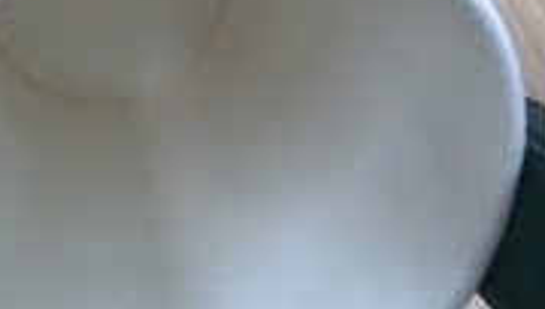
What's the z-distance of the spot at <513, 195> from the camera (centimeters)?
around 8.3 cm
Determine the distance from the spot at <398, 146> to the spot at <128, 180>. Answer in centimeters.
around 4.1 cm
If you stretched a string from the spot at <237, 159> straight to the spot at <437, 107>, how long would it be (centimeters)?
around 3.3 cm
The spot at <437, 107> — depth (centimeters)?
around 8.2 cm
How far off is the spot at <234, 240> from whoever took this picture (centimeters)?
around 10.0 cm
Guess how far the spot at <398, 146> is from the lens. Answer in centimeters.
around 8.9 cm
